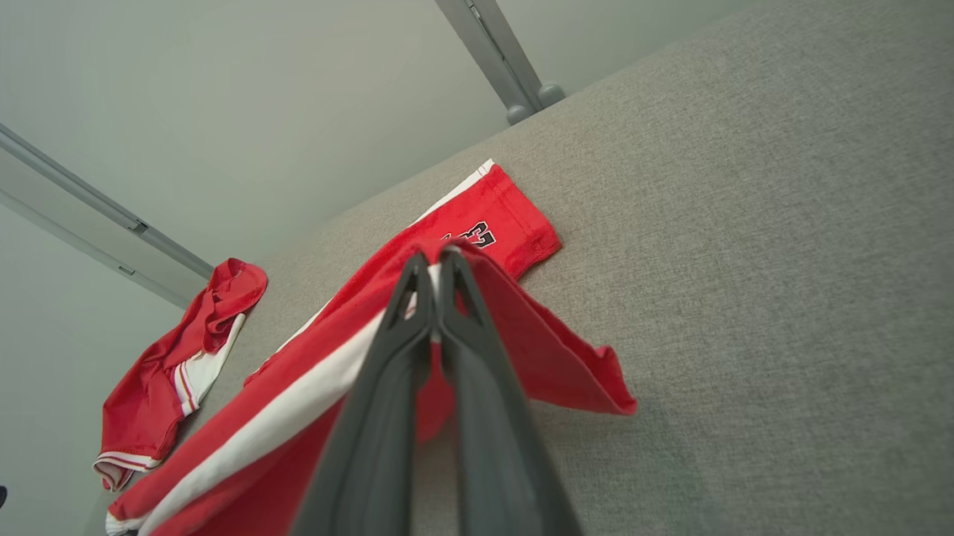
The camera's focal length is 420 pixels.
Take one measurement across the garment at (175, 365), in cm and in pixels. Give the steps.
Real size ~ 31.4 cm
Opposite edges: (103, 481), (241, 261)
Apparent size = sqrt((241 - 103)**2 + (481 - 261)**2) = 260 px
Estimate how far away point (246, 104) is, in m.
0.707
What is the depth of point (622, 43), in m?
0.568
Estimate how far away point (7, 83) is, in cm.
72.6
